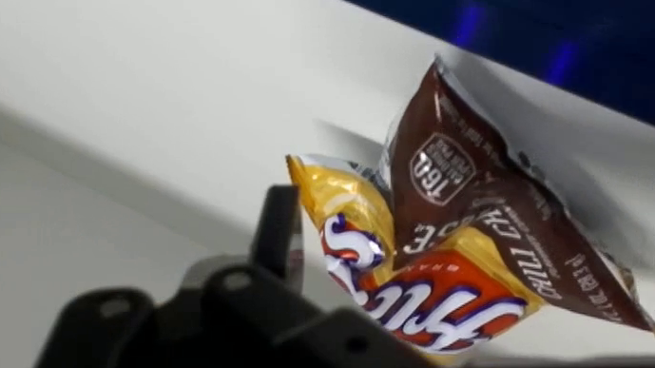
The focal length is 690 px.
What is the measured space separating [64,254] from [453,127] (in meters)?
0.391

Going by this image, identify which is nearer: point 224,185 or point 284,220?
point 284,220

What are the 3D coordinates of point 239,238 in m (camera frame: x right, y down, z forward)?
(-0.060, 0.036, 0.481)

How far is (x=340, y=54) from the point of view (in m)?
0.246

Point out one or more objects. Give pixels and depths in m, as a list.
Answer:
- white bottom shelf [171, 42]: 0.297 m
- packet [440, 190]: 0.221 m

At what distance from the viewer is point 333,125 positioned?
29.1 cm

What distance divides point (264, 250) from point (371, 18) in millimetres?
113

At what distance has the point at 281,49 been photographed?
0.260 m

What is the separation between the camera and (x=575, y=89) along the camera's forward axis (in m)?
0.205

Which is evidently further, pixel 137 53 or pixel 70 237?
pixel 70 237

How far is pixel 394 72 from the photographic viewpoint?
23.9cm

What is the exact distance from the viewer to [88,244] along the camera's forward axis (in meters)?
0.529

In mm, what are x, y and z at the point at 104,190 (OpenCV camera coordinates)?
(-170, 4, 541)

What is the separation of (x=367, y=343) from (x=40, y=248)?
48.6 cm

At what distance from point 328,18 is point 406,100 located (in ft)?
0.138

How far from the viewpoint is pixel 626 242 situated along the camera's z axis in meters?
0.256

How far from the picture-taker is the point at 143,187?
1.600 ft

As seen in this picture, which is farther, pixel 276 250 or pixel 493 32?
pixel 493 32
